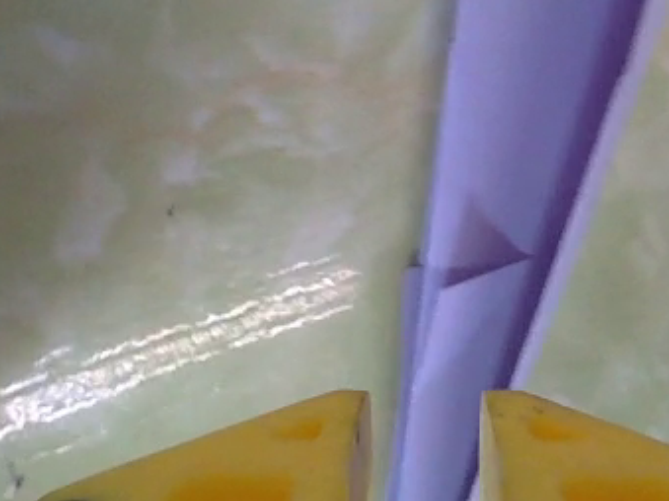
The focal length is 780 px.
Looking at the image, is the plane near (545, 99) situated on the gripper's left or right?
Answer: That's right.
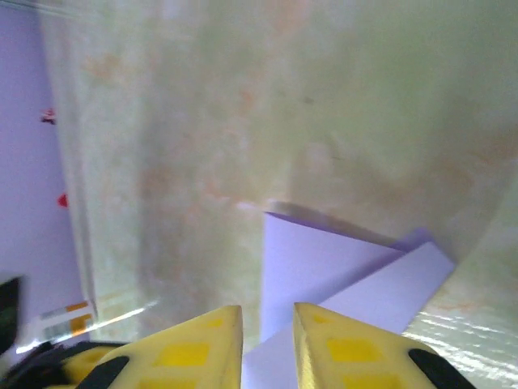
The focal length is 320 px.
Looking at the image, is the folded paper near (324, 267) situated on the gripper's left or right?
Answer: That's right.
